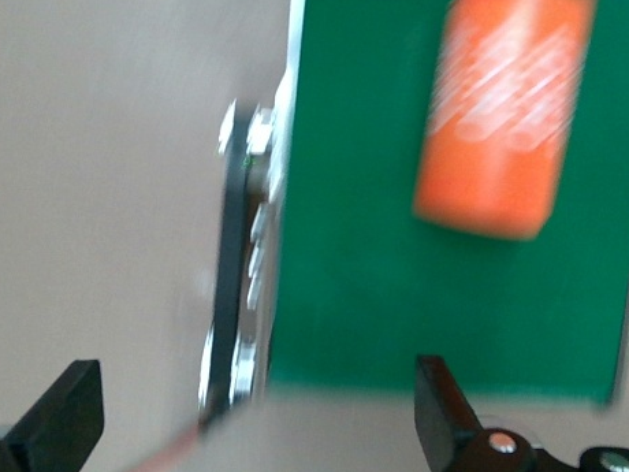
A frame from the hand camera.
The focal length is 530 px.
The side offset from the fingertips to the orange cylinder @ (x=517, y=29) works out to 8.8 cm to the right.
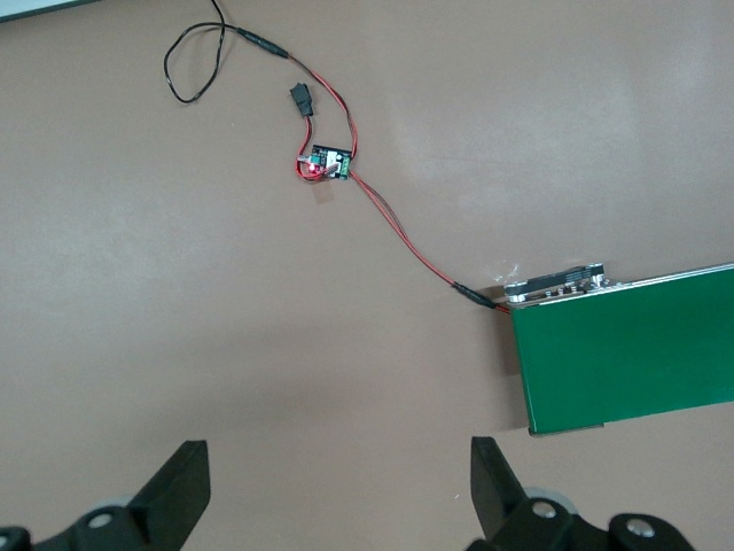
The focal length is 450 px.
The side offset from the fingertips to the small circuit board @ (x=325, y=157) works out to 4.6 cm to the left.
